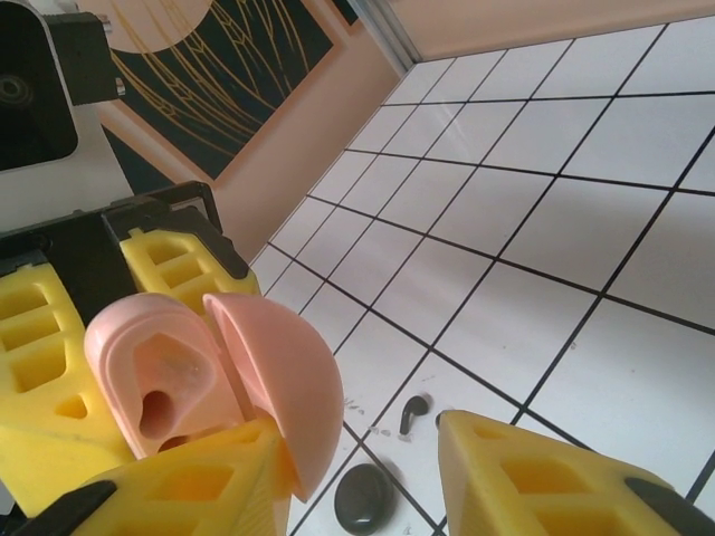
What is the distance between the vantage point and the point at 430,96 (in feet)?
2.155

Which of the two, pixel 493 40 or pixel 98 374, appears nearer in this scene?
pixel 98 374

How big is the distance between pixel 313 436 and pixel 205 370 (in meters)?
0.024

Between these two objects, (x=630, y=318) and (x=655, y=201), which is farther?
(x=655, y=201)

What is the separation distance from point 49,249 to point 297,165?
0.667 m

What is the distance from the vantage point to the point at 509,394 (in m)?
0.317

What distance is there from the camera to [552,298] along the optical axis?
0.340m

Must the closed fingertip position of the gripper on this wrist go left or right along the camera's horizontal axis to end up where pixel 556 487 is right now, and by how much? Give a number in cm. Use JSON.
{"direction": "right", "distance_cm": 3.0}

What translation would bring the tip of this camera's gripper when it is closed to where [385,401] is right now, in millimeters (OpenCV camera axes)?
(23, 77, 290)

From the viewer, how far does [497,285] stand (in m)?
0.380

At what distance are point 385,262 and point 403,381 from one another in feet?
0.502

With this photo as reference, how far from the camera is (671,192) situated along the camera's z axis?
0.328 meters

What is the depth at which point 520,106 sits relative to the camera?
50.5 cm

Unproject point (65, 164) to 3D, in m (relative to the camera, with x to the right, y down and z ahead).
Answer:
(-0.089, -0.033, 0.133)

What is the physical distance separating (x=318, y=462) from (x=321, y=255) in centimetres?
50.8

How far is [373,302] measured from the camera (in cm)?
47.0

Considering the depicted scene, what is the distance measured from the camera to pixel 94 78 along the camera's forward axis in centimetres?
12.8

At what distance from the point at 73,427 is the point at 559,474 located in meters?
0.086

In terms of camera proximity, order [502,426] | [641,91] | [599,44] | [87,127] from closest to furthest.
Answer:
[502,426] → [87,127] → [641,91] → [599,44]

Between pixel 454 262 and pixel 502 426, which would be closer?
pixel 502 426

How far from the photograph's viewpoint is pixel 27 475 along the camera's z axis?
0.085m

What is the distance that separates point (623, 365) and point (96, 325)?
0.985 feet

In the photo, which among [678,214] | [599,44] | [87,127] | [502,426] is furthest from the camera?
[599,44]

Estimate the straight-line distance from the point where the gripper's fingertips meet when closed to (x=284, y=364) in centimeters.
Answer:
2.5

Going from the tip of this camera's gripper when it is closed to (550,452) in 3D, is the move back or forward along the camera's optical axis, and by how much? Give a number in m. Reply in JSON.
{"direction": "back", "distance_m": 0.023}

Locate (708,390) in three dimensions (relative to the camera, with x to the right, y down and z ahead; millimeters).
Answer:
(198, 66, 246)

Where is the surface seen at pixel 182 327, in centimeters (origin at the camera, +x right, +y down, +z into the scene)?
(-3.3, 1.0, 8.3)
